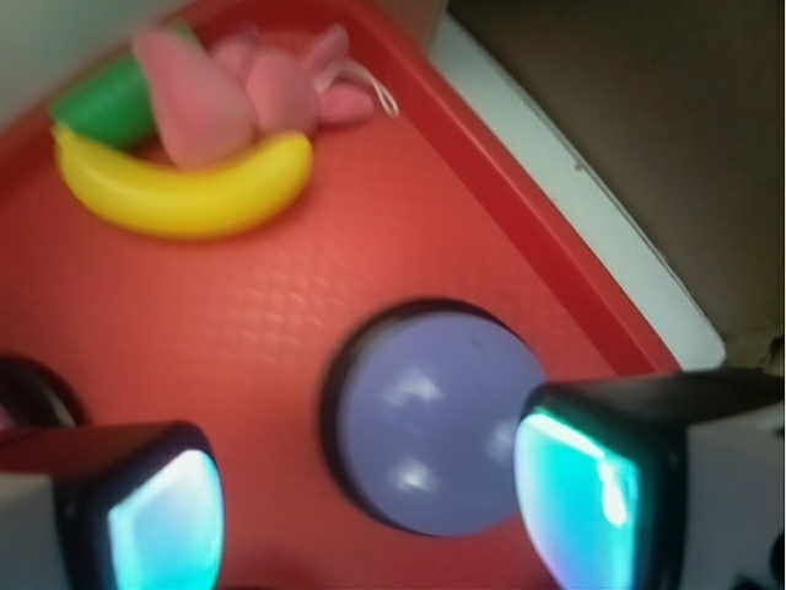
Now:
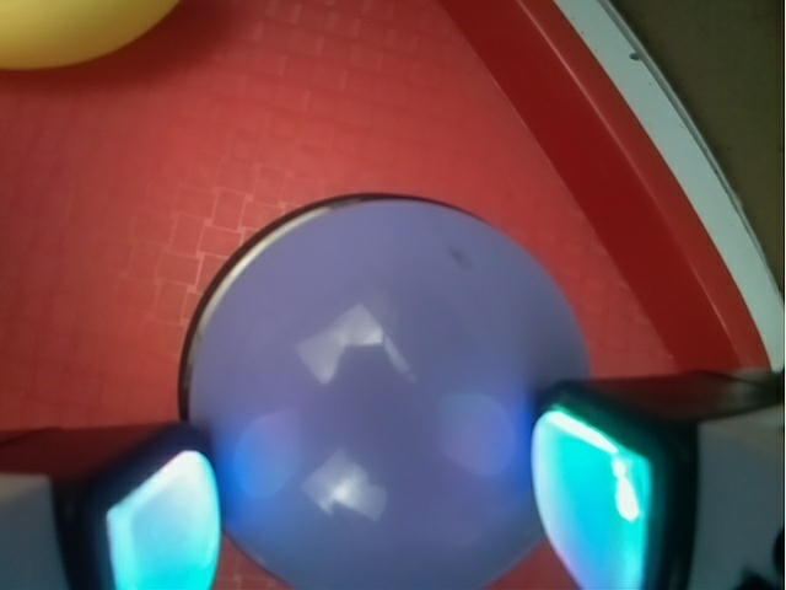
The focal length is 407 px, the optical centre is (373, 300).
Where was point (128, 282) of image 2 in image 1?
[275, 363]
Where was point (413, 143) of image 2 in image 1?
[436, 257]
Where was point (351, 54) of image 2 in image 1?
[392, 205]
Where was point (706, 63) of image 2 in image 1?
[628, 170]
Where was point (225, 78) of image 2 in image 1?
[317, 230]
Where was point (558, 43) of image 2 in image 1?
[520, 190]
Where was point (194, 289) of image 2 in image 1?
[316, 364]
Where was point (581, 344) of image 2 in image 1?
[543, 380]
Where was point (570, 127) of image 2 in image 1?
[533, 237]
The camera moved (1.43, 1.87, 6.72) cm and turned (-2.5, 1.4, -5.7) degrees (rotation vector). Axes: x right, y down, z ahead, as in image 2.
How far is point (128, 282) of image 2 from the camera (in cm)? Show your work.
Match in image 1: (275, 363)
Lens distortion: small
Without the rotation = (275, 363) rotated by (2.5, -1.4, 5.7) degrees = (260, 335)
Shift in x = 260 - 128 = 132 px
Pixels from centre = 260 - 373 = -113 px
Depth = (focal length * move right - pixels from centre * move ahead) / shift = (407 * 1.43 - (-113) * 6.72) / 132 = (582.01 - (-759.36)) / 132 = 1341.37 / 132 = 10.2 cm
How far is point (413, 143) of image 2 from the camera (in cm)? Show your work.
Match in image 1: (436, 257)
Lens distortion: small
Without the rotation = (436, 257) rotated by (2.5, -1.4, 5.7) degrees = (431, 245)
Shift in y = 245 - 143 = 102 px
Pixels from centre = 245 - 300 = -55 px
Depth = (focal length * move down - pixels from centre * move ahead) / shift = (407 * 1.87 - (-55) * 6.72) / 102 = (761.09 - (-369.6)) / 102 = 1130.69 / 102 = 11.1 cm
